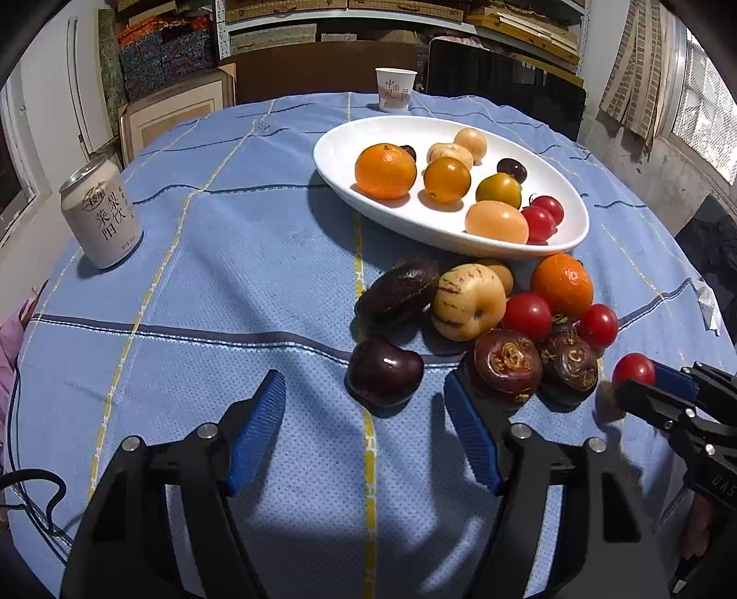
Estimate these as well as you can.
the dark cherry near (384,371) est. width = 0.03 meters
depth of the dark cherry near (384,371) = 0.11 meters
